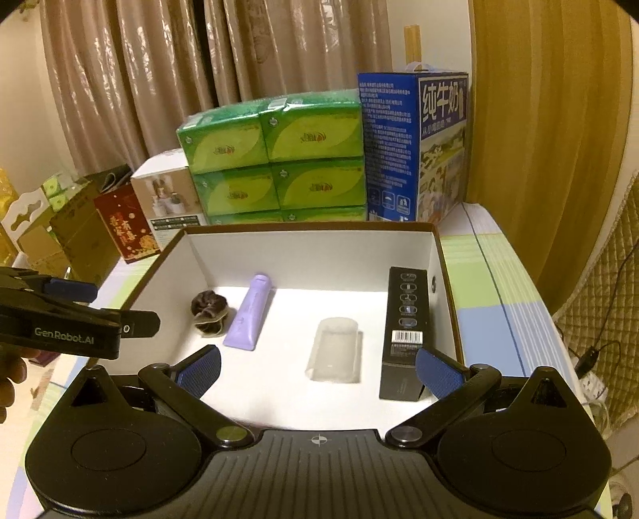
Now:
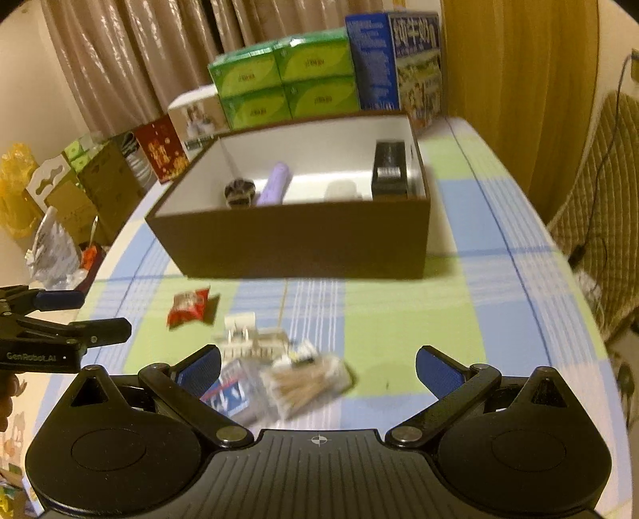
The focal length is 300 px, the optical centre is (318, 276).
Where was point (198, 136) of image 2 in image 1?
[166, 217]
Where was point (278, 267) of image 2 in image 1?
hidden
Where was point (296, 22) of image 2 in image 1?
[295, 66]
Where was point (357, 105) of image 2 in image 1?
[363, 197]
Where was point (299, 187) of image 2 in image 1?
[284, 308]
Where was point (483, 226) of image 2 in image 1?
hidden
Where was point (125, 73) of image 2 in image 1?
[113, 105]
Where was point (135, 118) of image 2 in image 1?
[121, 156]
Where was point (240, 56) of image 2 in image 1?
[217, 119]
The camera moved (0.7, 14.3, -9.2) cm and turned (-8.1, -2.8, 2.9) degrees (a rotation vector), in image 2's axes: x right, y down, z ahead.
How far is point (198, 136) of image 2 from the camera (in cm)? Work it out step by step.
Same point in image 1: (166, 217)
Lens distortion: too large to triangulate
Estimated depth ≈ 56.0 cm
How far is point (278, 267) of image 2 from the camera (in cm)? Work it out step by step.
Same point in image 1: hidden, so can't triangulate
Estimated depth ≈ 36.0 cm
